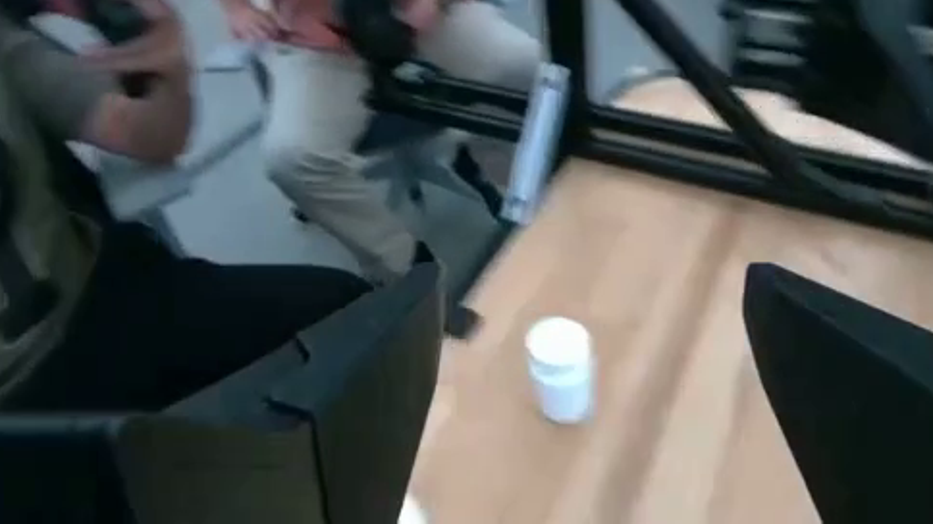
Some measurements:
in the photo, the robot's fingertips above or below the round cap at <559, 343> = above
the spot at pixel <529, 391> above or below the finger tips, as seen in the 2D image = below
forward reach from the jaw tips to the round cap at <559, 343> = 23.7 cm
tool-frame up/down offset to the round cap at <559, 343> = down 18.1 cm
